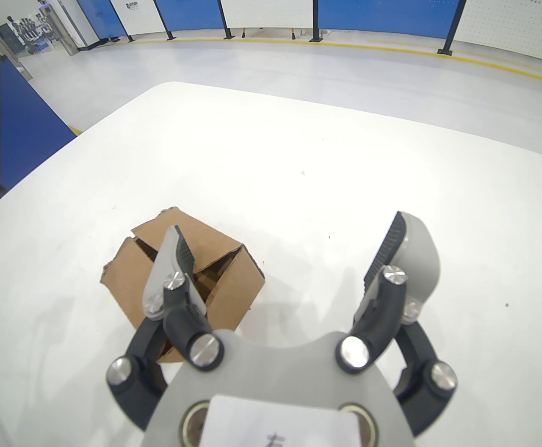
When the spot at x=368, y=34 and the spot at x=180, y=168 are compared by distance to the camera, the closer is the spot at x=180, y=168.
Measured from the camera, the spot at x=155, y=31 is three hundred twenty-five centimetres away.
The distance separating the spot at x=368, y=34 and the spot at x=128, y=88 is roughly two hundred ninety-one centimetres.
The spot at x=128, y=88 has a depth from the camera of two hundred twenty-eight centimetres.
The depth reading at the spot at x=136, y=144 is thirty-eight centimetres.
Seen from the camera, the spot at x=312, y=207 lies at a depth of twenty-five centimetres.
